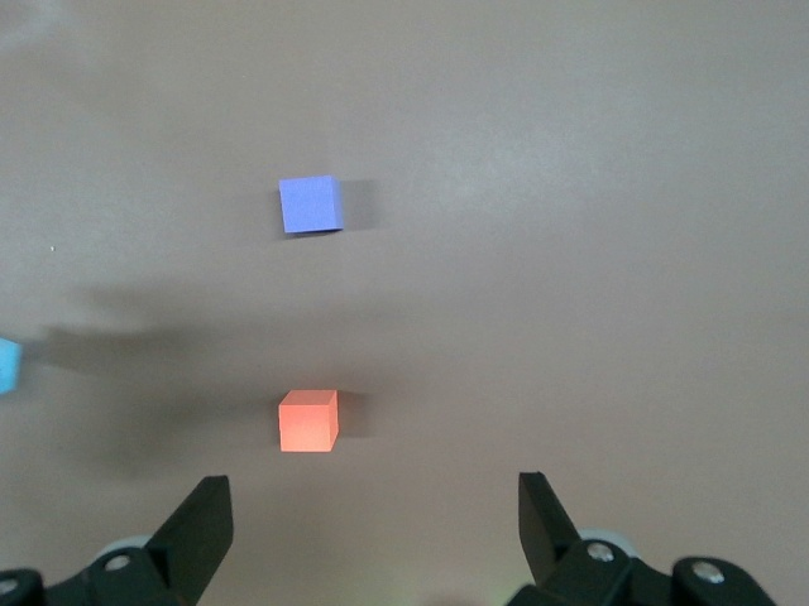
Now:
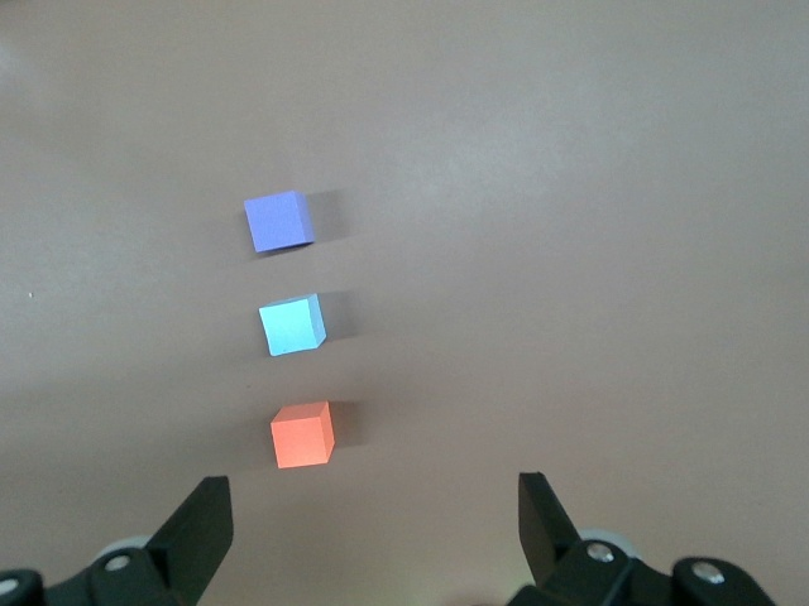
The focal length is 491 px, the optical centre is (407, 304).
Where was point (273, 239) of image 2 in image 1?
[304, 221]
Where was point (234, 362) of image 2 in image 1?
[248, 340]
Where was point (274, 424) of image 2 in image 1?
[282, 407]
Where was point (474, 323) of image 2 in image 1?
[493, 329]
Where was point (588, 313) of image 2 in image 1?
[607, 333]
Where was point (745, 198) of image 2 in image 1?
[779, 237]
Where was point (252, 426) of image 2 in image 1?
[259, 406]
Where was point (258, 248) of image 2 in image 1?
[287, 228]
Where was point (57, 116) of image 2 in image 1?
[100, 72]
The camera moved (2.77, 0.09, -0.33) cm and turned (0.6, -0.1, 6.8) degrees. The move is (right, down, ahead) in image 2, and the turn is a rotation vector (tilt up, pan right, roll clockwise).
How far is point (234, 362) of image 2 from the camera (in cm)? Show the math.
Match in image 1: (248, 340)
Lens distortion: small
Without the rotation = (248, 340) rotated by (-0.6, 0.1, -6.8) degrees = (254, 364)
Shift in x = 254 − 234 = 20 px
Pixels from centre = 254 − 407 = -153 px
Depth = (focal length × move right − pixels from centre × move ahead) ÷ shift = (491 × 2.77 − (-153) × (-0.33)) ÷ 20 = (1360.07 − 50.49) ÷ 20 = 1309.58 ÷ 20 = 65.5 cm
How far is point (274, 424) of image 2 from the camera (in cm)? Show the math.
Match in image 1: (282, 407)
Lens distortion: small
Without the rotation = (282, 407) rotated by (-0.6, 0.1, -6.8) degrees = (296, 426)
Shift in x = 296 − 274 = 22 px
Pixels from centre = 296 − 407 = -111 px
Depth = (focal length × move right − pixels from centre × move ahead) ÷ shift = (491 × 2.77 − (-111) × (-0.33)) ÷ 22 = (1360.07 − 36.63) ÷ 22 = 1323.44 ÷ 22 = 60.2 cm
